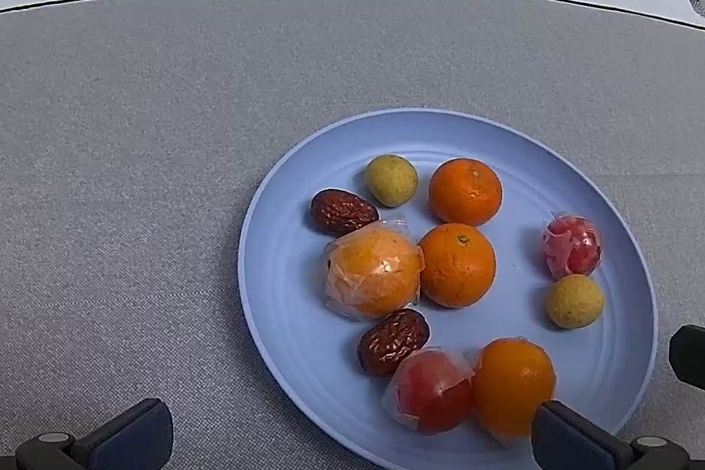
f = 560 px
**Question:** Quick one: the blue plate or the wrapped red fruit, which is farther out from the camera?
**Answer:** The blue plate.

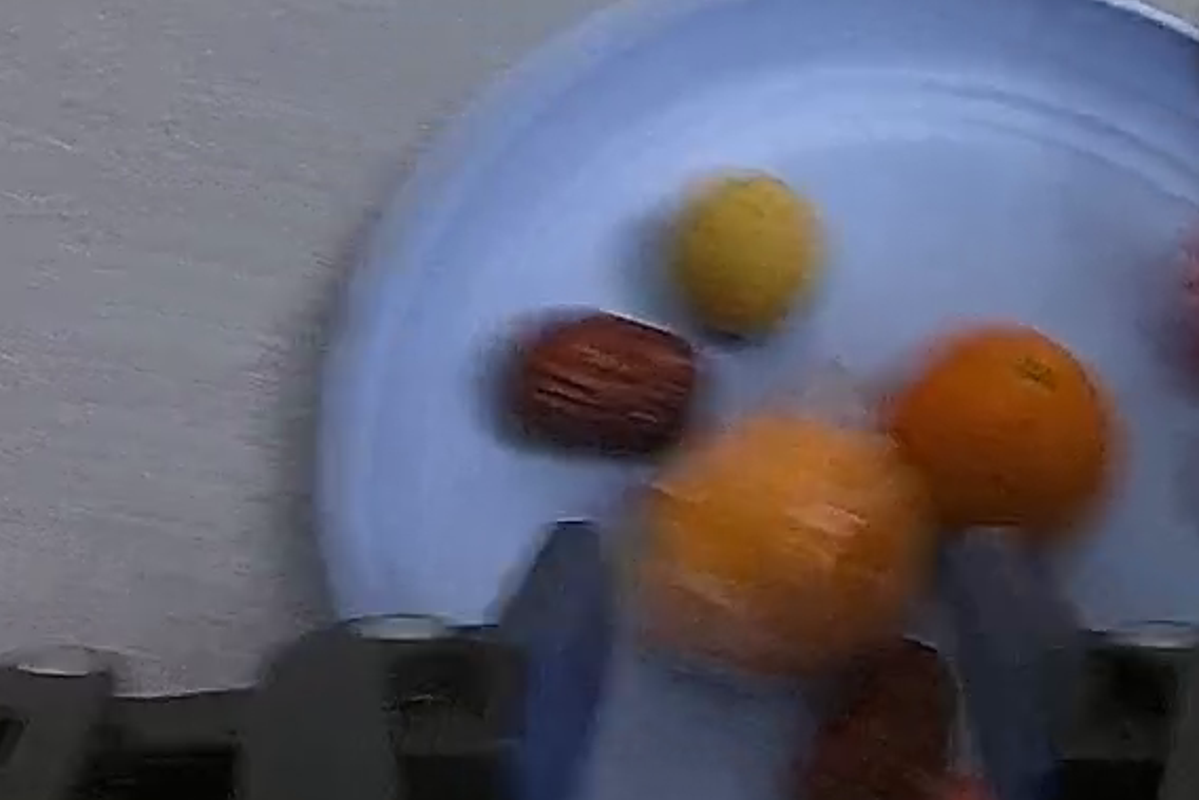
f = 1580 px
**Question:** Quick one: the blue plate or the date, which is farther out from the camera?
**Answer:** The blue plate.

